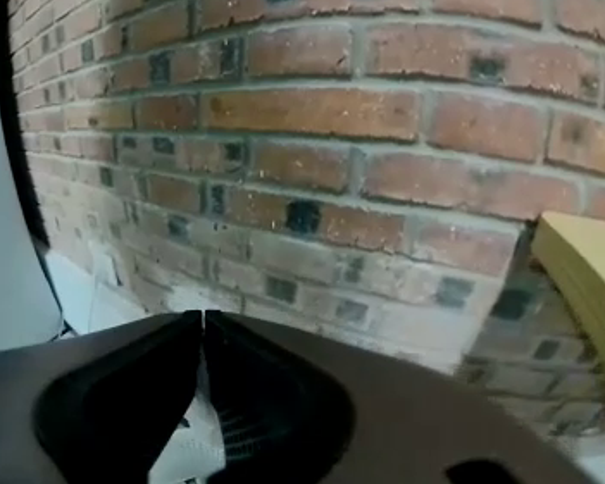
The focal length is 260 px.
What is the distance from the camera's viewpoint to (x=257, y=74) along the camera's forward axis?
236 millimetres

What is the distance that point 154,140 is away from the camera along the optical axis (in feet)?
1.01

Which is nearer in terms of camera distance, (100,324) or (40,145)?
(40,145)

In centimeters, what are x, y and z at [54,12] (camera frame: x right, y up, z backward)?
(-44.3, 43.5, -21.6)

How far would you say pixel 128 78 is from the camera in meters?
0.27

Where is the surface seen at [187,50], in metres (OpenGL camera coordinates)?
(-0.123, 0.226, -0.232)

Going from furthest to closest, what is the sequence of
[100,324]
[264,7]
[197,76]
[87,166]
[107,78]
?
1. [100,324]
2. [87,166]
3. [107,78]
4. [197,76]
5. [264,7]

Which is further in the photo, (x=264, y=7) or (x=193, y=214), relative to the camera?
(x=193, y=214)

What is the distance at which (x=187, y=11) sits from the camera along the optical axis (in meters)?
0.21

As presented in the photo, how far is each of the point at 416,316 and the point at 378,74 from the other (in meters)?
0.27

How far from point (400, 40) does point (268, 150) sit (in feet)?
0.56

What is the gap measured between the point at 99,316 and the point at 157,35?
722 millimetres

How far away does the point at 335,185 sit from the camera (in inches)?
10.99

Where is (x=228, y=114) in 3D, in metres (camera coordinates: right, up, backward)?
(-0.078, 0.145, -0.266)

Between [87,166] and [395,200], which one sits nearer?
[395,200]

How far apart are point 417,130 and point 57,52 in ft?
2.03

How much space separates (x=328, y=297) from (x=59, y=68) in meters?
0.63

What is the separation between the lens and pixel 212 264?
38.6 centimetres

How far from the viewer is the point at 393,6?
0.597ft

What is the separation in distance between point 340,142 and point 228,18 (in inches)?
7.16

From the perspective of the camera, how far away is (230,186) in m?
0.31

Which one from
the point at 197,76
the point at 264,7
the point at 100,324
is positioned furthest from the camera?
the point at 100,324

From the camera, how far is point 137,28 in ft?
0.73
